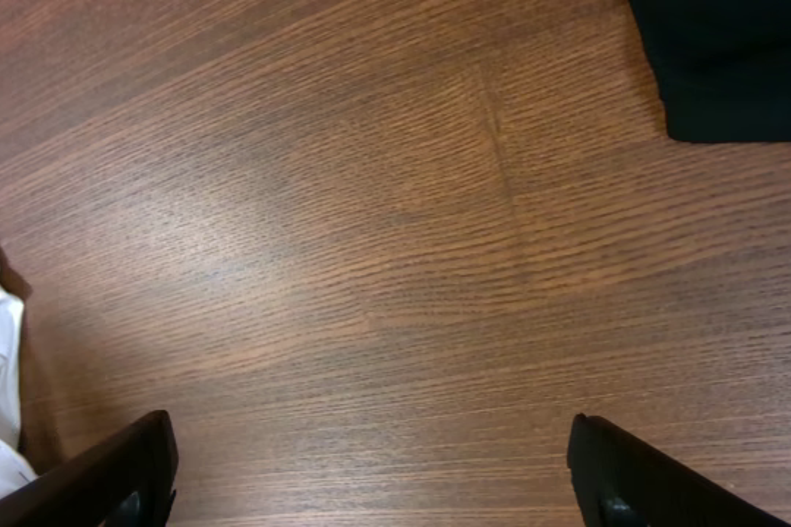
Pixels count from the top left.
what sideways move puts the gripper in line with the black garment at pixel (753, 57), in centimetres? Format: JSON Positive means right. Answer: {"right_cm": 12.8}
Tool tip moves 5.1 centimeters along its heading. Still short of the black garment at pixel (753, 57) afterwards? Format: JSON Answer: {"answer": true}
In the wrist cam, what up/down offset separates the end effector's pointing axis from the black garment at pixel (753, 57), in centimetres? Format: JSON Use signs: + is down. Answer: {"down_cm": -6.8}
